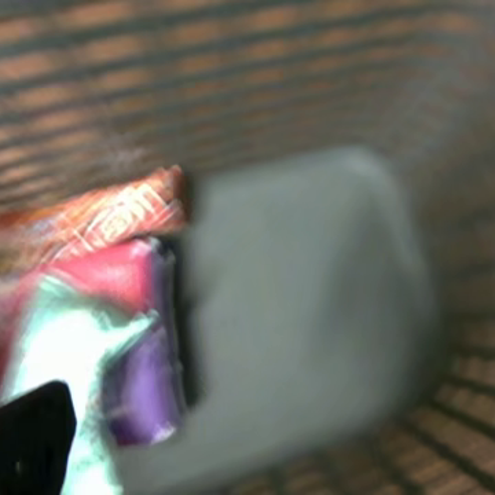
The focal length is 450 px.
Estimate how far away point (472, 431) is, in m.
0.308
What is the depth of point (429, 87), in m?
0.292
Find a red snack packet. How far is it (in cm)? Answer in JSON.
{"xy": [15, 241], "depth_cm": 30.7}
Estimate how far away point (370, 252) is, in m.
0.385
